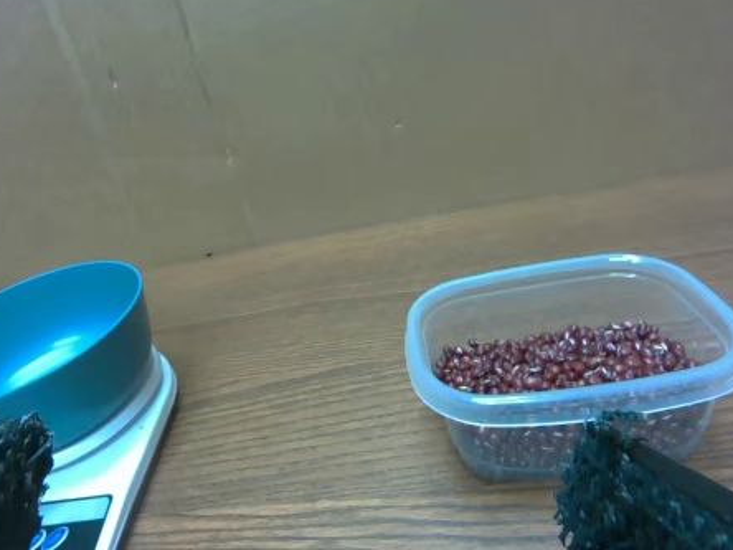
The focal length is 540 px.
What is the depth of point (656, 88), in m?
0.525
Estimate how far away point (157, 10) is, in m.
0.537
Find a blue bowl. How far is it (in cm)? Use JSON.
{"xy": [42, 350], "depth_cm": 43.2}
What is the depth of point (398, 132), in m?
0.570
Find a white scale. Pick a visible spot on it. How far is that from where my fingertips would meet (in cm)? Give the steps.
Where the fingertips would meet: at (313, 447), depth ≈ 9.5 cm
White scale: at (99, 473), depth ≈ 33.4 cm
Ahead = object depth - fingertip depth = 33.4 - 9.5 = 23.9 cm
Right of the fingertips ≈ -13.4 cm
Down from the fingertips ≈ 10.4 cm
Total distance = √(ahead² + right² + down²) = √(23.9² + (-13.4)² + 10.4²) = 29.3 cm
